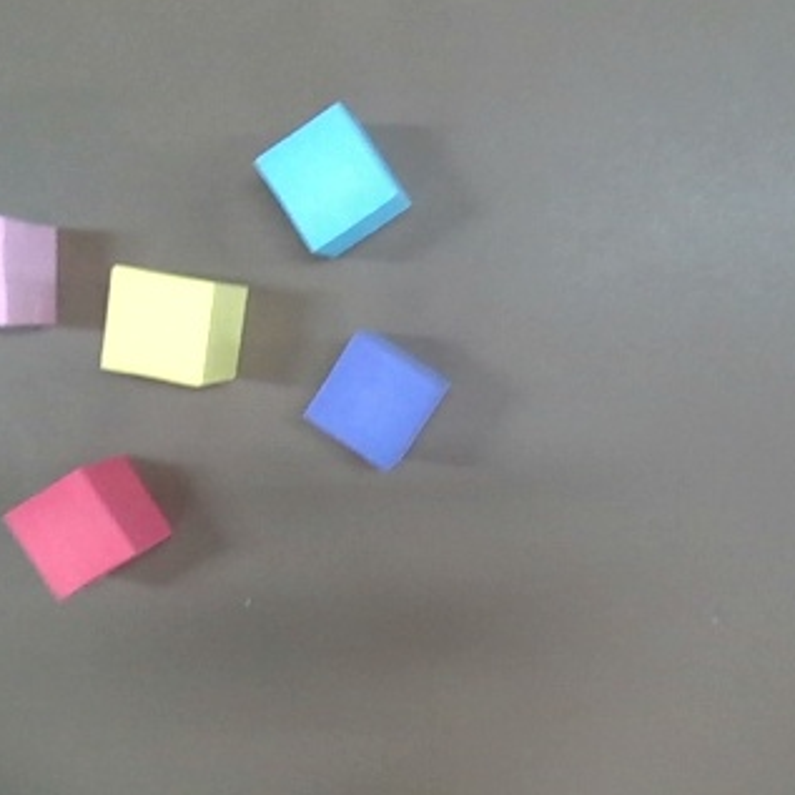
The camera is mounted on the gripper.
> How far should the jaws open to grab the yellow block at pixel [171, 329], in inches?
It measures about 3.0in.
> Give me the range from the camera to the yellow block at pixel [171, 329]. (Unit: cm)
Approximately 56.2cm.
